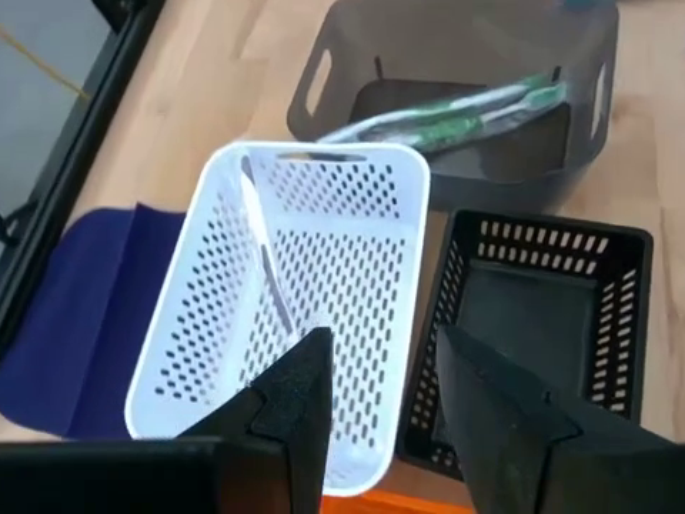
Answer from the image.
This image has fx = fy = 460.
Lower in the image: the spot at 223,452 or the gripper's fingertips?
the spot at 223,452
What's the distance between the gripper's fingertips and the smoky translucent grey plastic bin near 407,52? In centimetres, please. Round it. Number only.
33
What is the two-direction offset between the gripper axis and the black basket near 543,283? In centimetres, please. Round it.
13 to the right / 6 down
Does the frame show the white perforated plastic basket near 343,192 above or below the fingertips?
above
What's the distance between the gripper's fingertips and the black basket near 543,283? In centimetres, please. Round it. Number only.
23
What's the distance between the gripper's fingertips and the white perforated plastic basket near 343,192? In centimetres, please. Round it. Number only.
23
